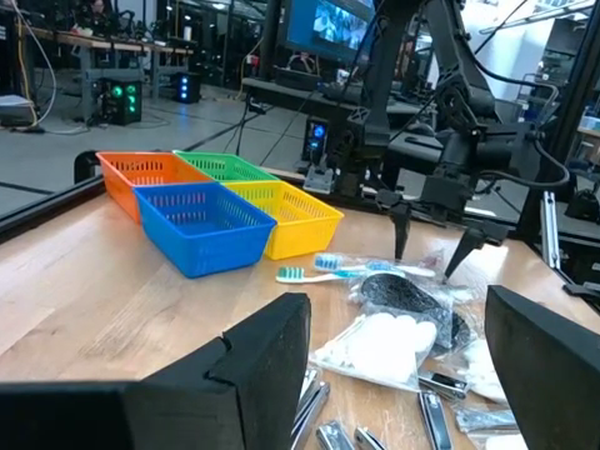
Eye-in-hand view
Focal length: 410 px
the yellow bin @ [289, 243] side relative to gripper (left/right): left
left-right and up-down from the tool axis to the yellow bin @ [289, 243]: left by 0.10 metres, then down by 0.13 metres
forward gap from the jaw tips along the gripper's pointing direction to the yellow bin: 0.38 metres
